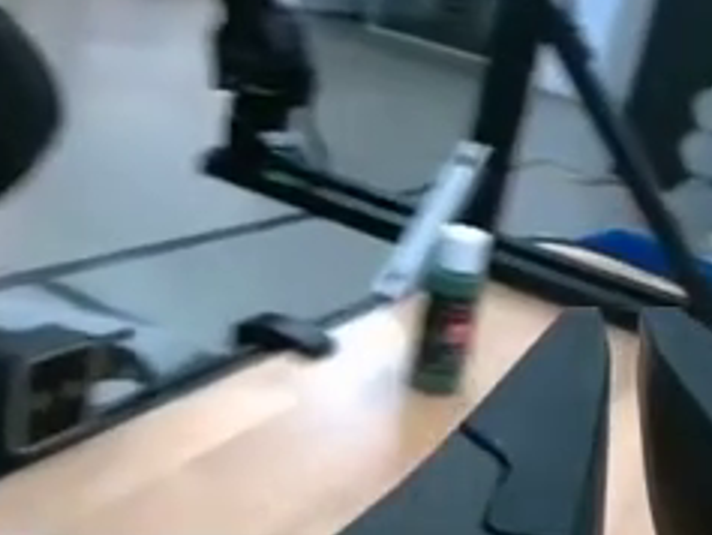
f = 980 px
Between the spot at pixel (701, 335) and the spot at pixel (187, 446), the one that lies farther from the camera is the spot at pixel (187, 446).
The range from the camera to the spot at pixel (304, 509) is 468 mm.
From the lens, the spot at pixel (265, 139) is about 926 mm away.
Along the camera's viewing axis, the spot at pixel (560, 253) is 848 mm out.
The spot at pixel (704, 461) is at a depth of 77 mm.
